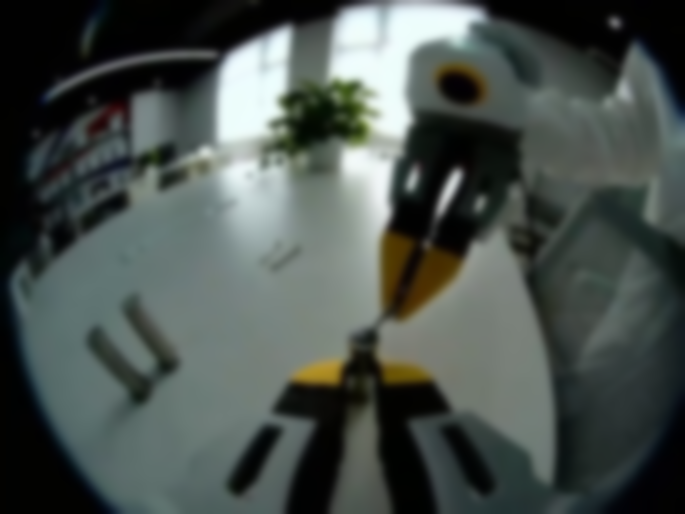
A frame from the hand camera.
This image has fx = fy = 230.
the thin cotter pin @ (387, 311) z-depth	12.5 cm
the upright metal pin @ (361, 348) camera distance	9.5 cm
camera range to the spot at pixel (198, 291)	20.1 cm
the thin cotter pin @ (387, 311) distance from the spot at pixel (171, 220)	50.9 cm
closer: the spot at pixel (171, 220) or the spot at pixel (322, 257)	the spot at pixel (322, 257)
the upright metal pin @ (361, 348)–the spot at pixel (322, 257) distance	18.6 cm
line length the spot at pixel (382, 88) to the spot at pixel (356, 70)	41.5 cm
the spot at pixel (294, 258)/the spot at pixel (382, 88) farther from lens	the spot at pixel (382, 88)
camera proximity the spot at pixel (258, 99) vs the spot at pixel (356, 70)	the spot at pixel (356, 70)
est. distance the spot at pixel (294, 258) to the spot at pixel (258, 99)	361.6 cm
